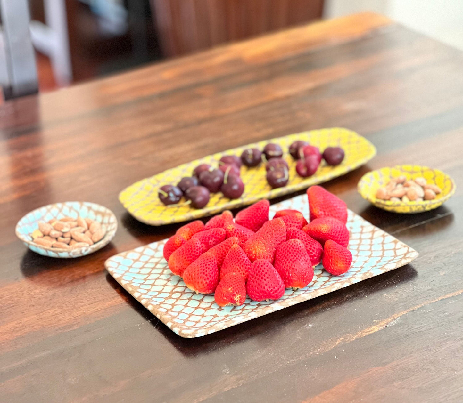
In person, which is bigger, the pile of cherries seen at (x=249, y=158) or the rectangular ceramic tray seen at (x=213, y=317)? the rectangular ceramic tray
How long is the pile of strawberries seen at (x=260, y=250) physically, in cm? 18.2 cm
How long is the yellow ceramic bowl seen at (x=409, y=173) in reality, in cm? 11.2 cm
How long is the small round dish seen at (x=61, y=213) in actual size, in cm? 11.3 cm
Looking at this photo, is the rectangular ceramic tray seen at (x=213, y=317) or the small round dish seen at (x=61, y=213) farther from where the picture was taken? the small round dish
